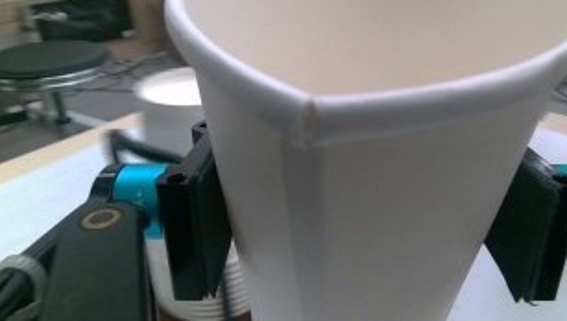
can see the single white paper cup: 1
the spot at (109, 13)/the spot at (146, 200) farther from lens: the spot at (109, 13)
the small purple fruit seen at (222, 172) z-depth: small purple fruit not found
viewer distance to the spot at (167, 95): 19.1 centimetres
